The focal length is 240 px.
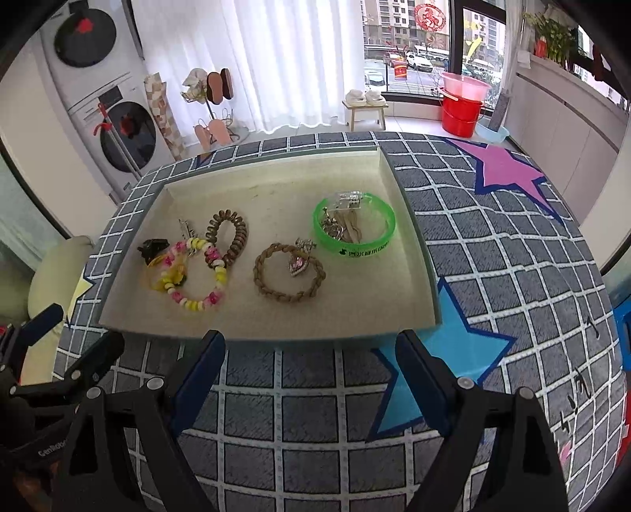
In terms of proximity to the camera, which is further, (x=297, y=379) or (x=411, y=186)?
(x=411, y=186)

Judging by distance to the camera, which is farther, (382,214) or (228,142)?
(228,142)

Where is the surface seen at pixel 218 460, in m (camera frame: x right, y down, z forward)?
(-0.065, 0.138, 0.124)

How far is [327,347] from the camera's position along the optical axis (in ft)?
0.509

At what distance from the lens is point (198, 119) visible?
150.3 centimetres

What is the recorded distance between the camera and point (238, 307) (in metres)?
0.190

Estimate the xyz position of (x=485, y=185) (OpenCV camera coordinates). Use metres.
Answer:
(0.226, -0.107, 0.237)

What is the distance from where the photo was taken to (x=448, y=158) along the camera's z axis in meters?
0.276

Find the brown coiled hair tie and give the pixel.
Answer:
(231, 238)

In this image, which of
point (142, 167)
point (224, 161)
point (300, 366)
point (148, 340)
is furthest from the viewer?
point (142, 167)

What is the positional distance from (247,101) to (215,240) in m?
1.723

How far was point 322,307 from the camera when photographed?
182 mm

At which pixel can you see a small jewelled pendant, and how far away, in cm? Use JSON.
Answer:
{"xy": [297, 265], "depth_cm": 19.9}

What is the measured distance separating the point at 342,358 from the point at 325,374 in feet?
0.054

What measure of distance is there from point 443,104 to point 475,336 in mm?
1872

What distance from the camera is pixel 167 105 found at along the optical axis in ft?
4.080

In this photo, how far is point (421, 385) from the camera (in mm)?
78

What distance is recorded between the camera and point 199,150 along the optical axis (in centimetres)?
161.1

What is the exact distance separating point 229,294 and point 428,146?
33.2 centimetres
